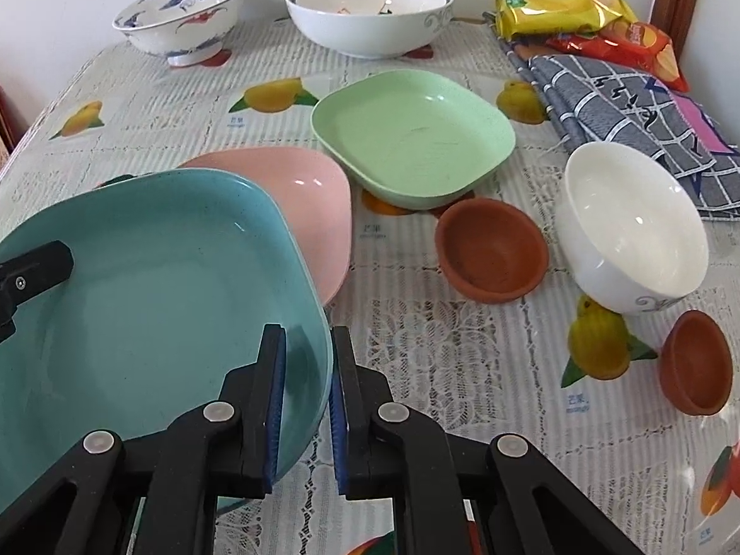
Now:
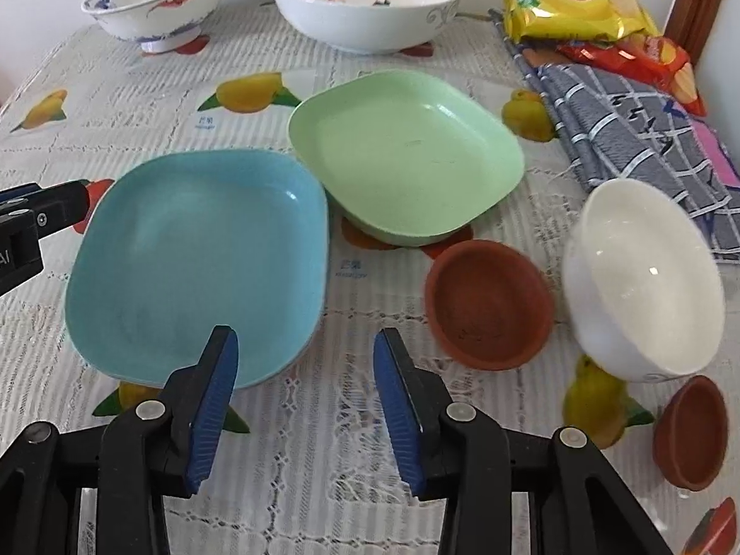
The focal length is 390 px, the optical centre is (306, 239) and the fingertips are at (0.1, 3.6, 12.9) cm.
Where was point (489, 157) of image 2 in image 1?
[485, 136]
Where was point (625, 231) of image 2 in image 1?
[607, 186]
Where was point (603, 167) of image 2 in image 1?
[588, 138]
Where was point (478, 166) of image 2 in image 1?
[475, 143]
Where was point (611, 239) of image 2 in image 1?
[596, 194]
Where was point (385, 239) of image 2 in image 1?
[400, 204]
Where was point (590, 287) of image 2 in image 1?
[581, 236]
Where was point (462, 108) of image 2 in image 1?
[460, 97]
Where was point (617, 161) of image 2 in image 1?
[599, 132]
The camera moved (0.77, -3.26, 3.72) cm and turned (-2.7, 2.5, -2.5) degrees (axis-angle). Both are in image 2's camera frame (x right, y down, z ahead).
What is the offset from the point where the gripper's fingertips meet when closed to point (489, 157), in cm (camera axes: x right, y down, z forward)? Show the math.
Match in image 1: (485, 136)
Lens distortion: too large to triangulate
Depth by eye ≈ 26.0 cm
Right of the camera ≈ 13.5 cm
Down from the camera ≈ -6.0 cm
From the fingertips = (right, down, depth) - fingertips = (13.5, -6.0, 26.0) - (0.1, 3.6, 12.9) = (13.4, -9.6, 13.1) cm
Between the fingers? no
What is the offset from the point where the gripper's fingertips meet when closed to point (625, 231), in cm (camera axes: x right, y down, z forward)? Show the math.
Match in image 1: (607, 186)
Lens distortion: too large to triangulate
Depth by eye ≈ 18.3 cm
Right of the camera ≈ 20.0 cm
Down from the camera ≈ -0.5 cm
From the fingertips = (right, down, depth) - fingertips = (20.0, -0.5, 18.3) - (0.1, 3.6, 12.9) = (19.9, -4.1, 5.4) cm
Between the fingers? no
